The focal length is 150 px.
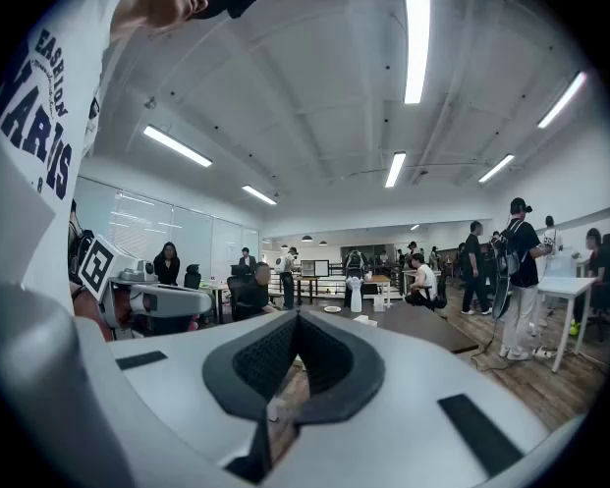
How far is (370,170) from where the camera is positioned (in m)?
3.745

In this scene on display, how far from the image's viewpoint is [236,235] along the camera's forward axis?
4.412 meters

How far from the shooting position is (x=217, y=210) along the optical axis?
376.7cm

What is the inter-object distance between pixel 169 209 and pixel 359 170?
16.197 ft

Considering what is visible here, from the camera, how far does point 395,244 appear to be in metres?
5.253

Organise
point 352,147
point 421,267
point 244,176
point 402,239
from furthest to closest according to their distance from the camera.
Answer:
1. point 402,239
2. point 244,176
3. point 352,147
4. point 421,267

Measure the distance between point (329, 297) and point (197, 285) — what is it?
3978mm

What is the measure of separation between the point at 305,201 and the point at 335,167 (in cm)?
171.8

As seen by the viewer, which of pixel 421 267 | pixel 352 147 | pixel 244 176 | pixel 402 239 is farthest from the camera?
pixel 402 239

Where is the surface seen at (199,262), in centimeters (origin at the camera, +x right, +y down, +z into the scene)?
(-257.7, 47.2, 319.0)

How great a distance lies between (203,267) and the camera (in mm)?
3276

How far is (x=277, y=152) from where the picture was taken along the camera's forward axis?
10.709 feet

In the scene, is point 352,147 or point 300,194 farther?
point 300,194

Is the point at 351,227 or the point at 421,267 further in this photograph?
the point at 351,227

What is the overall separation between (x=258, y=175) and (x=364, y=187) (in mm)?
3329

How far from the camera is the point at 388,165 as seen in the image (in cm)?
352.4

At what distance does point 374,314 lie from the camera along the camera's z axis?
114.2cm

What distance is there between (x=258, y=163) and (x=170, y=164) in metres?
2.208

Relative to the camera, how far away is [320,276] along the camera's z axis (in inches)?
156.87

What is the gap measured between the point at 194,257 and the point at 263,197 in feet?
7.616

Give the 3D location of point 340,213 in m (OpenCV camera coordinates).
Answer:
(1.151, -0.988, 4.715)

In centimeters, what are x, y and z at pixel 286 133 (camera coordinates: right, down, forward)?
(-38.0, -232.8, 266.8)

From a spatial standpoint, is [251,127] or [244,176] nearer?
[251,127]
